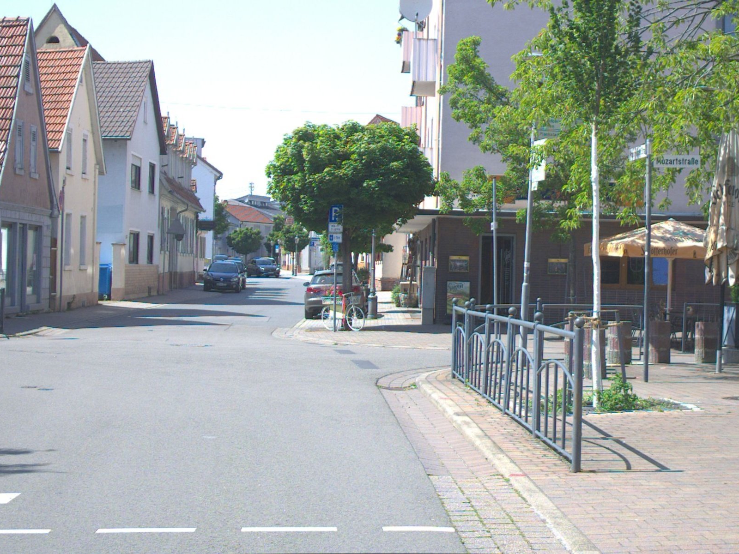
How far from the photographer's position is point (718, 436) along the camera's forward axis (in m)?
13.0

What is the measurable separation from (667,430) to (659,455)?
1.78m

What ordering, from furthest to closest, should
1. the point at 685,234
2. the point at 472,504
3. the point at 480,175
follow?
1. the point at 480,175
2. the point at 685,234
3. the point at 472,504

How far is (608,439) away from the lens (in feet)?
42.2

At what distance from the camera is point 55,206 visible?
42376mm

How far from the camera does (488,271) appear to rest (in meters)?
40.4

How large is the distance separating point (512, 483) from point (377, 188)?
26.8 m

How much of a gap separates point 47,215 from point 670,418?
2986 centimetres

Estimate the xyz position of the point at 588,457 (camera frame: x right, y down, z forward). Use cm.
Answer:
(147, 120, 1060)

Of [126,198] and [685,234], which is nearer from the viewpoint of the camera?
[685,234]

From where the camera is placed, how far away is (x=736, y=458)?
11512 mm

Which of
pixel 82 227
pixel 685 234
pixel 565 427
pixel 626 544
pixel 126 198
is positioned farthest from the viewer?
pixel 126 198

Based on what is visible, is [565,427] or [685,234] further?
[685,234]

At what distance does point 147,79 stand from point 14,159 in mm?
22860

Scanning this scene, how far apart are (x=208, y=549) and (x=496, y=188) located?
26.5 meters

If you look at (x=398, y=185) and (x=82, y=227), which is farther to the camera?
(x=82, y=227)

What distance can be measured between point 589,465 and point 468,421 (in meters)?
4.25

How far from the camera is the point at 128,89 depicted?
5993 cm

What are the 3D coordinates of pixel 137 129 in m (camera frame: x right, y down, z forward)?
(-8.35, -5.29, 57.04)

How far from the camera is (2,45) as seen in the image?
4044 centimetres

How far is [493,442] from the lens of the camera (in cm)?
1286

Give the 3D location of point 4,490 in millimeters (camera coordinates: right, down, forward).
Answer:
(-2379, 1382, 10324)

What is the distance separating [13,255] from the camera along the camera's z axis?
3817 centimetres
